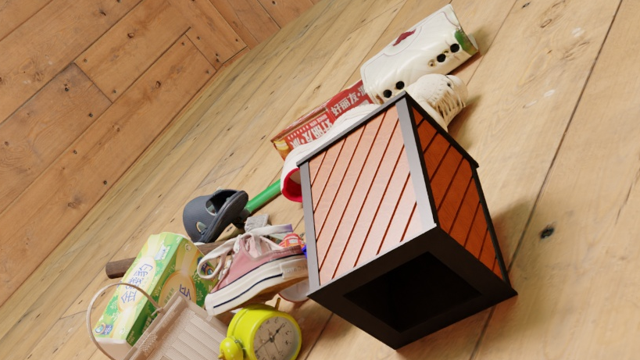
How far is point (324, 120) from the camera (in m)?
1.382
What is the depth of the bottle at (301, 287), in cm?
101.6
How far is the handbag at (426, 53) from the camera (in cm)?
128.5
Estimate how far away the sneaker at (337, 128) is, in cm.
119.8
